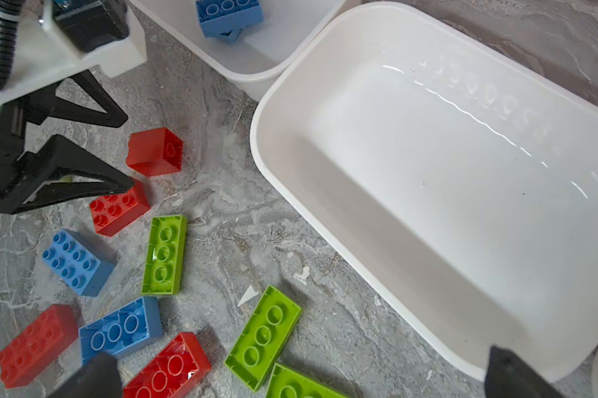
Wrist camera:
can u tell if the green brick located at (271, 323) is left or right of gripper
Left
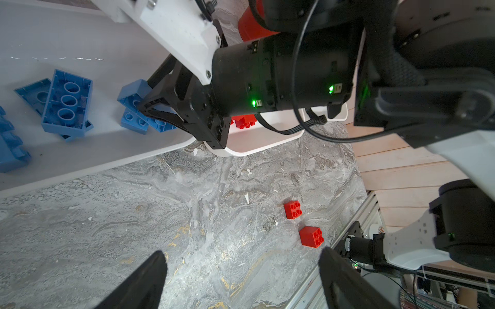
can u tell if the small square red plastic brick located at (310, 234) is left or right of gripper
Right
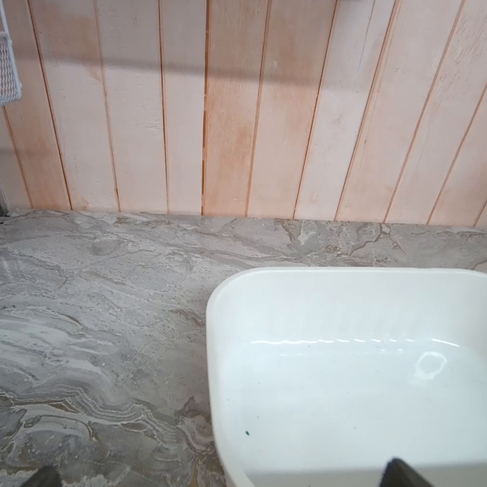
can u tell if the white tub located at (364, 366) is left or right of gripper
Right
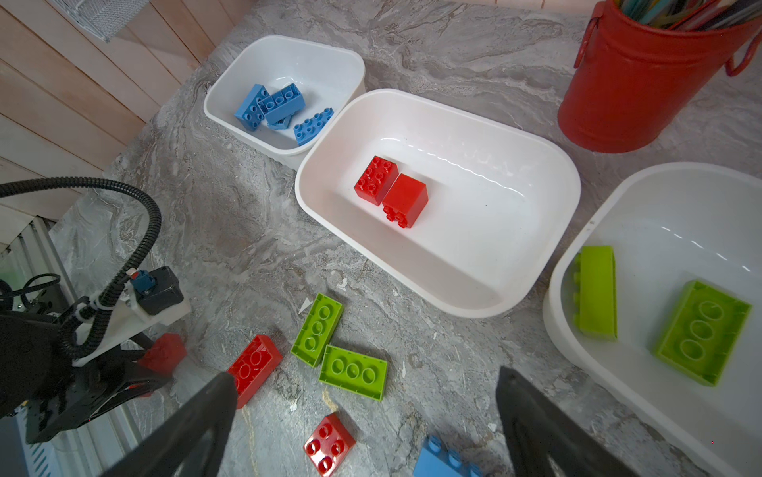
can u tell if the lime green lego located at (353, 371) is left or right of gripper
Left
